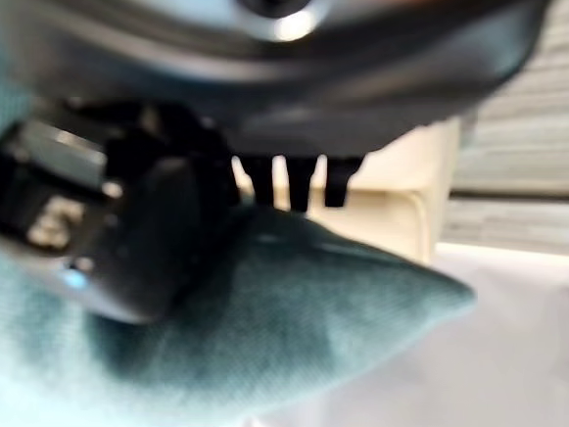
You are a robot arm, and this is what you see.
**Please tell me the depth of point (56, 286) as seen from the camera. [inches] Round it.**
2 inches

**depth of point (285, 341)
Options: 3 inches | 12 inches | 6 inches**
3 inches

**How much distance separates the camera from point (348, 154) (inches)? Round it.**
3 inches

